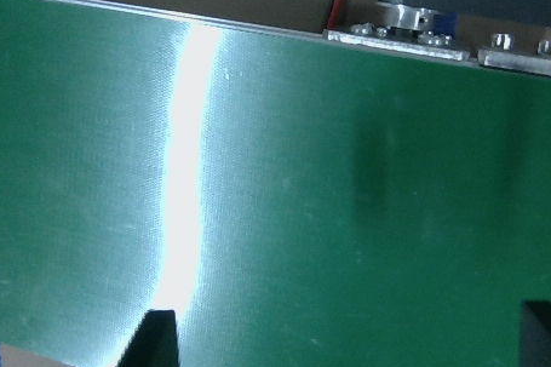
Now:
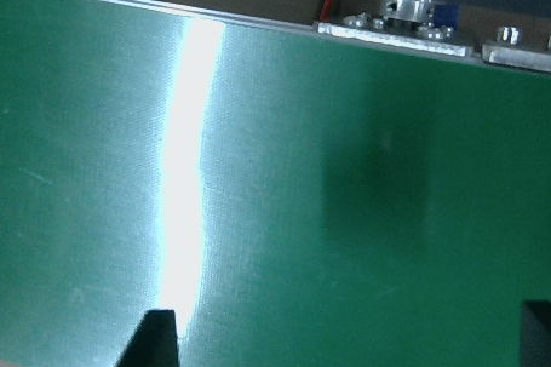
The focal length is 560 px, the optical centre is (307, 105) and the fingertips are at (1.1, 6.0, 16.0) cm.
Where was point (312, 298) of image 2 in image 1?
[312, 293]
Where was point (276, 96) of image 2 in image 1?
[283, 98]
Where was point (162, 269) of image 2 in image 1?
[164, 263]
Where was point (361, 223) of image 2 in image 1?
[364, 217]
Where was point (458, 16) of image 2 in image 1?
[456, 24]
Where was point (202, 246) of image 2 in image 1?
[202, 242]
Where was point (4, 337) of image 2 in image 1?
[14, 325]
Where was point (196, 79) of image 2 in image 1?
[205, 82]
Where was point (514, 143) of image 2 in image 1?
[508, 139]
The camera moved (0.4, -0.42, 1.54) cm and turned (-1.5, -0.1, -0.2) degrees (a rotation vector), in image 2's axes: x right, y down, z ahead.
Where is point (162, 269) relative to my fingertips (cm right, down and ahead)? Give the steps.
Match in image 1: (164, 263)
Lens distortion: small
With the camera's turn undone = (164, 263) rotated by (1.5, 0.1, 0.2) degrees = (166, 247)
Parallax in y = 247 - 269 = -22 px
Pixels from centre = 247 - 105 = 142 px
Depth = (focal length × move down - pixels from centre × move ahead) / parallax = (560 × (-0.42) - 142 × 1.54) / (-22) = (-235.2 - 218.68) / (-22) = -453.88 / (-22) = 20.6 cm
Right of the camera = (x - centre x) × depth / focal length = (162 - 307) × 20.6 / 560 = -5.3 cm
Down from the camera = (y - centre y) × depth / focal length = (269 - 105) × 20.6 / 560 = 6.0 cm
Offset = (right, down, depth) - fingertips = (-5.3, 6.0, 20.6) - (1.1, 6.0, 16.0) = (-6.4, 0.0, 4.6) cm
Between the fingers? no
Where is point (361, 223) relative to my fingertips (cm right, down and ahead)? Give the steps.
Match in image 1: (364, 217)
Lens distortion: small
With the camera's turn undone = (364, 217) rotated by (1.5, 0.1, 0.2) degrees = (364, 202)
Parallax in y = 202 - 223 = -21 px
Pixels from centre = 202 - 105 = 97 px
Depth = (focal length × move down - pixels from centre × move ahead) / parallax = (560 × (-0.42) - 97 × 1.54) / (-21) = (-235.2 - 149.38) / (-21) = -384.58 / (-21) = 18.3 cm
Right of the camera = (x - centre x) × depth / focal length = (361 - 307) × 18.3 / 560 = 1.8 cm
Down from the camera = (y - centre y) × depth / focal length = (223 - 105) × 18.3 / 560 = 3.9 cm
Offset = (right, down, depth) - fingertips = (1.8, 3.9, 18.3) - (1.1, 6.0, 16.0) = (0.7, -2.1, 2.3) cm
Between the fingers? no
